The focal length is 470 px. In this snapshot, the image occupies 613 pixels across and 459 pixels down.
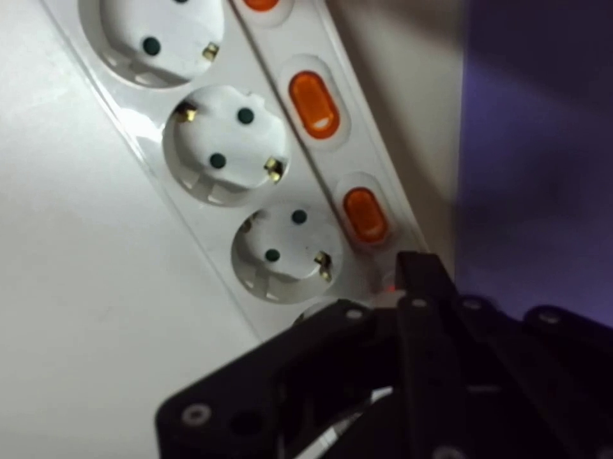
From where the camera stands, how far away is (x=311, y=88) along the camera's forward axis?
149mm

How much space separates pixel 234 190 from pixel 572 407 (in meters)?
0.13

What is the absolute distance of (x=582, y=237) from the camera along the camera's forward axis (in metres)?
0.22

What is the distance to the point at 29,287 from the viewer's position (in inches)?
8.18

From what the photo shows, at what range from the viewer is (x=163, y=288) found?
0.21m

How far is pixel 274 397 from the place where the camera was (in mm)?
93

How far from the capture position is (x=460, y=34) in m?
0.18

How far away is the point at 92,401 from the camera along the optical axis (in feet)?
0.76

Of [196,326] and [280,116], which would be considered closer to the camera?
[280,116]

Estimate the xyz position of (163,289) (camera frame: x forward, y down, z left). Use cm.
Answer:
(21.2, 2.7, 6.3)

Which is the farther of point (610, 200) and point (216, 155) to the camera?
point (610, 200)

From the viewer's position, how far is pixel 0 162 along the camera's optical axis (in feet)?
0.62

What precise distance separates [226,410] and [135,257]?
0.437 ft

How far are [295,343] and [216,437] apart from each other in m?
0.03

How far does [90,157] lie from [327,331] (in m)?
0.13

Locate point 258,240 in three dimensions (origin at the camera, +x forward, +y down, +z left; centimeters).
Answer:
(18.2, 0.4, 1.8)

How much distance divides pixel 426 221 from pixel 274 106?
0.09 metres

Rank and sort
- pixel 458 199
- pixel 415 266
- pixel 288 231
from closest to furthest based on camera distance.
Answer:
pixel 415 266, pixel 288 231, pixel 458 199

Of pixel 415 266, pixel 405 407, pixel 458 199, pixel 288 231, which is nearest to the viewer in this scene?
pixel 405 407

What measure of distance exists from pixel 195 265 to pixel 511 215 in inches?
5.69

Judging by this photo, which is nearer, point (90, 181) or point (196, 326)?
point (90, 181)

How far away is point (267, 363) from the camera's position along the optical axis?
101 millimetres

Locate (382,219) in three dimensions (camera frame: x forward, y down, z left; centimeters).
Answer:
(16.7, -0.4, -2.7)
